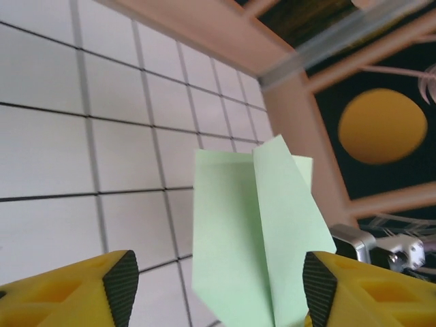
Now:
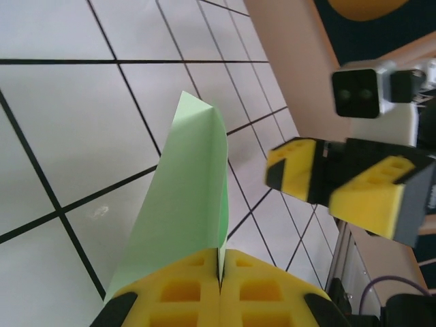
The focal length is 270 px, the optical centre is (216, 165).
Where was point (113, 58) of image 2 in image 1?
[162, 187]
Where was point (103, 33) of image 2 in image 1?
[160, 171]
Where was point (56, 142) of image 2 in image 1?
[118, 239]
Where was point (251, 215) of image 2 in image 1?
hidden
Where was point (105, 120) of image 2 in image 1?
[147, 228]
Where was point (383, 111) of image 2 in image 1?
hidden
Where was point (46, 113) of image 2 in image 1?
[118, 222]
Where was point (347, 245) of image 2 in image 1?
out of view
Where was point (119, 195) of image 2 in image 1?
[143, 278]
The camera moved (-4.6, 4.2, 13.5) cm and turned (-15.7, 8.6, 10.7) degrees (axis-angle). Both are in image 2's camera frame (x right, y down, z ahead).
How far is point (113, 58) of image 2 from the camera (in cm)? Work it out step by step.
Same point in image 1: (162, 187)
Lens distortion: small
Corrected for the turn = (162, 187) rotated by (15.7, -8.6, -10.7) degrees = (116, 126)
Disparity in y = 126 − 58 = 68 px
Pixels from centre = 126 − 165 = -39 px
Depth = (focal length × move down − pixels from centre × move ahead) / disparity = (270 × 4.2 − (-39) × 13.5) / 68 = (1134 − (-526.5)) / 68 = 1660.5 / 68 = 24.4 cm
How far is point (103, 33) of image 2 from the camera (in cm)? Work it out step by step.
Same point in image 1: (160, 171)
Lens distortion: small
Corrected for the turn = (160, 171) rotated by (15.7, -8.6, -10.7) degrees = (109, 110)
Disparity in y = 110 − 33 = 77 px
Pixels from centre = 110 − 165 = -55 px
Depth = (focal length × move down − pixels from centre × move ahead) / disparity = (270 × 4.2 − (-55) × 13.5) / 77 = (1134 − (-742.5)) / 77 = 1876.5 / 77 = 24.4 cm
